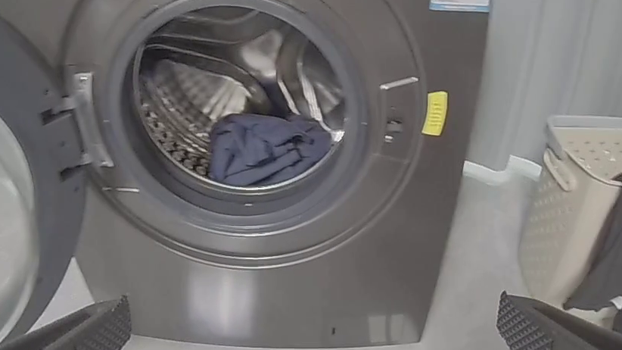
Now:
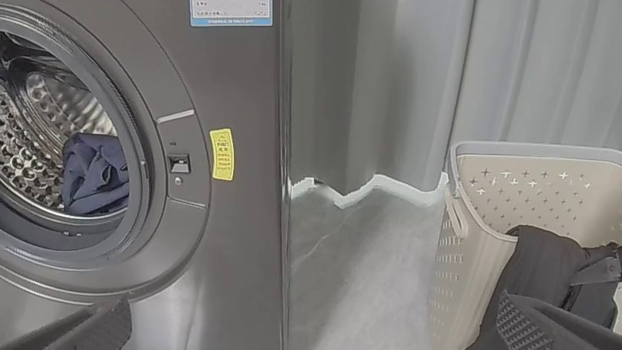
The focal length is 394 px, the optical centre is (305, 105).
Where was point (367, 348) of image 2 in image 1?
[477, 302]
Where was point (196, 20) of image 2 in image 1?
[434, 5]
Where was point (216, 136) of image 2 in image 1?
[433, 98]
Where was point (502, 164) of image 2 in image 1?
[585, 136]
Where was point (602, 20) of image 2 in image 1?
out of view
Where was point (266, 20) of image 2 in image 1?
[485, 8]
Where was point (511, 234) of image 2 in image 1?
[617, 180]
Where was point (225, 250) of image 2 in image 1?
[414, 199]
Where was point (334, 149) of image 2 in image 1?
hidden
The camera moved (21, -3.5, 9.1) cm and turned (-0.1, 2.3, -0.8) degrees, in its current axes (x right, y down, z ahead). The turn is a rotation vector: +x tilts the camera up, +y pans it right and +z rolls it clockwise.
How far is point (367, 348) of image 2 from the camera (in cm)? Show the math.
Match in image 1: (477, 302)
Lens distortion: too large to triangulate
Depth by eye ≈ 65.2 cm
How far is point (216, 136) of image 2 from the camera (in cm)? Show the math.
Match in image 1: (433, 98)
Lens distortion: small
Corrected for the turn = (433, 98) rotated by (0.1, -2.3, 0.8) degrees = (416, 99)
Disparity in x = 416 - 216 = 200 px
Pixels from centre = 416 - 305 = 111 px
Depth = (focal length · move right - pixels from centre · move ahead) / disparity = (394 · 21 - 111 · 9.1) / 200 = (8274 - 1010.1) / 200 = 7263.9 / 200 = 36.3 cm
